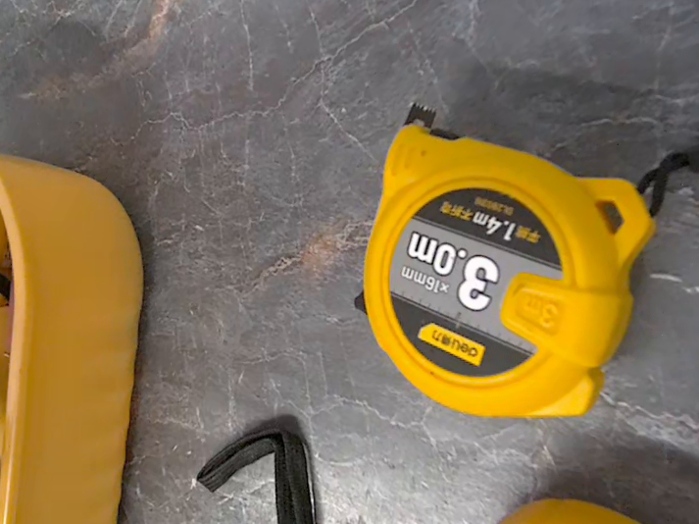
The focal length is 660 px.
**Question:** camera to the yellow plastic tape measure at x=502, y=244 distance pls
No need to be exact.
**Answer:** Roughly 0.15m.

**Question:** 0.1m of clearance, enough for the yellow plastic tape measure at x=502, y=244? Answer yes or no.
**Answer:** yes

